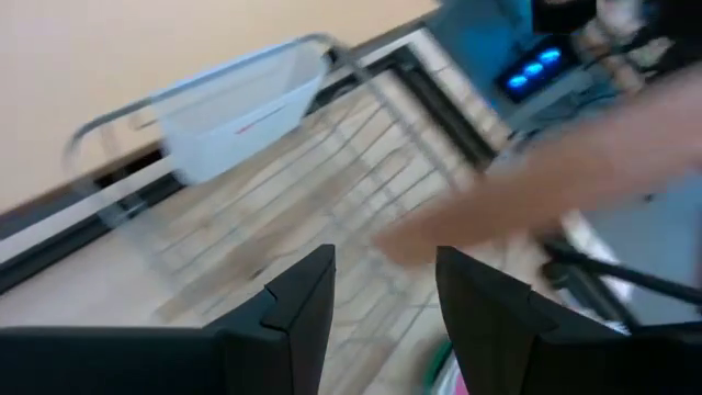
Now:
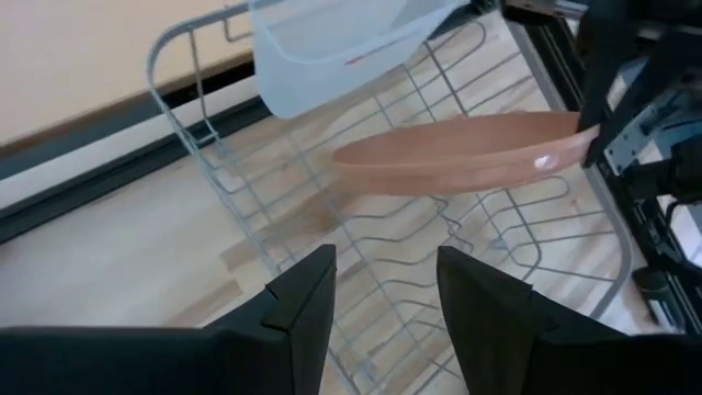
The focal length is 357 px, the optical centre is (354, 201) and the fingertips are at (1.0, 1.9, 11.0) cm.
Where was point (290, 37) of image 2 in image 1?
[186, 119]
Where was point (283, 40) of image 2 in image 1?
[180, 122]
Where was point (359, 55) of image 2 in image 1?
[247, 124]
